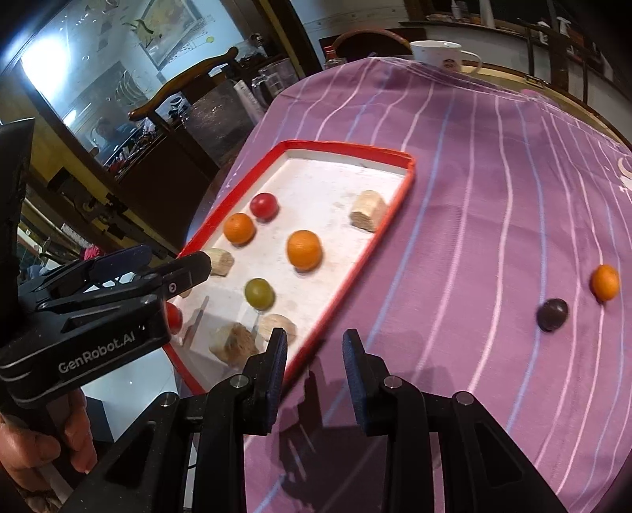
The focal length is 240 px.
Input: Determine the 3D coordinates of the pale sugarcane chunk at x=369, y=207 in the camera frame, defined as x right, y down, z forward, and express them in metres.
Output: 0.051, -0.056, 0.201
